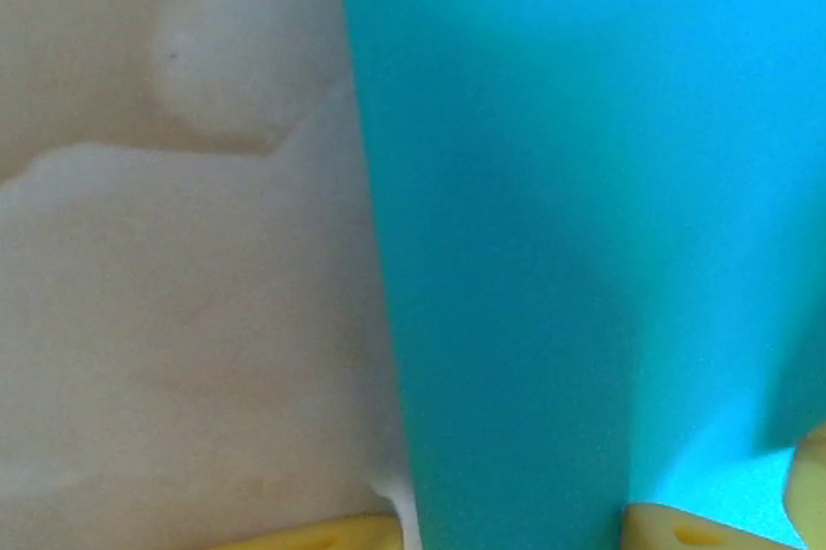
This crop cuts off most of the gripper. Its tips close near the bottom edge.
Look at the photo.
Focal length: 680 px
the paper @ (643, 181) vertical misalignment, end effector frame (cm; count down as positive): -5
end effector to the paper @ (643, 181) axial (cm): 1
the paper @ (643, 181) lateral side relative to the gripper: right
